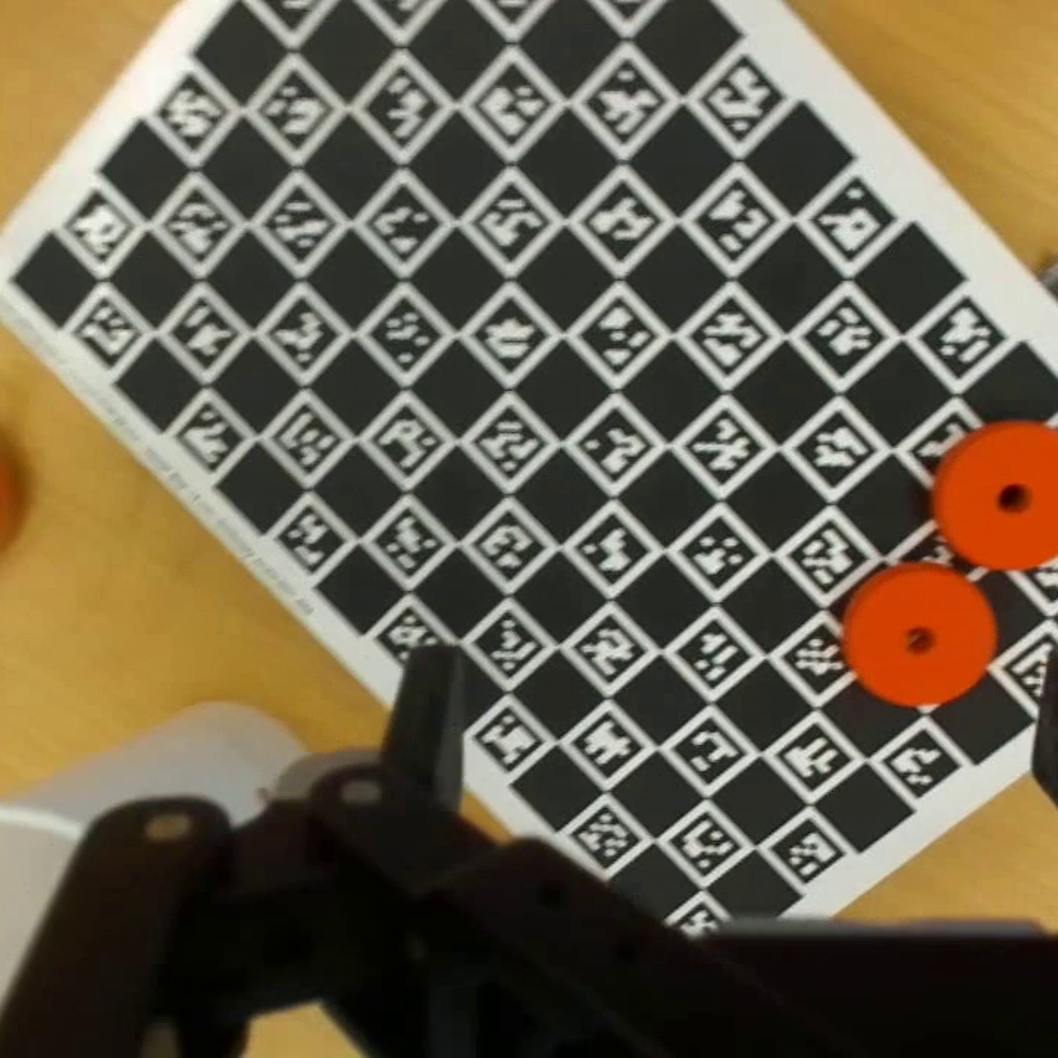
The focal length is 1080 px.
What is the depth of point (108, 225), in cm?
29.1
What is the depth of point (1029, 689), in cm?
28.2
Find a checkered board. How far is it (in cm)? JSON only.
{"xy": [517, 291], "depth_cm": 27.9}
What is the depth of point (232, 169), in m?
0.283
